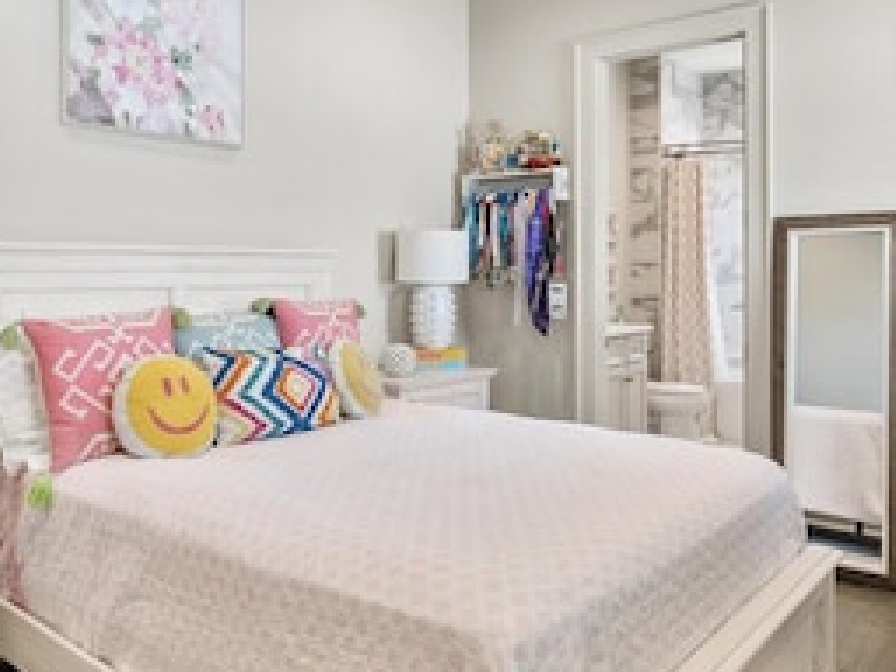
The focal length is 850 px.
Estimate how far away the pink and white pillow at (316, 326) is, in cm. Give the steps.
Endpoints: (275, 325), (362, 327)
True size: about 33.2 cm
Size in the image = sqrt((362 - 275)^2 + (327 - 325)^2) = 87 px
Depth = focal length * true size / size in the image = 850 * 33.2 / 87 = 324.4 cm
